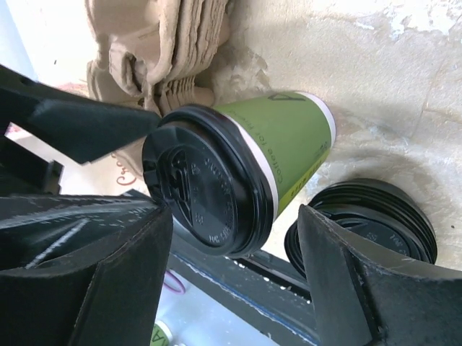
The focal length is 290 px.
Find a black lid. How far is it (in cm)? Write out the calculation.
Position in the image: (209, 191)
Opposite edges: (154, 131), (259, 248)
Apparent size = √((259 - 154)² + (248 - 131)²) = 157 px
Physical size ≈ 8.2 cm
Distance = focal length · physical size / apparent size = 290 · 8.2 / 157 = 15.1 cm
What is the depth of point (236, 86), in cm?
25.9
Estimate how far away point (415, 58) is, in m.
0.162
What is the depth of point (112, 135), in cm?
19.1
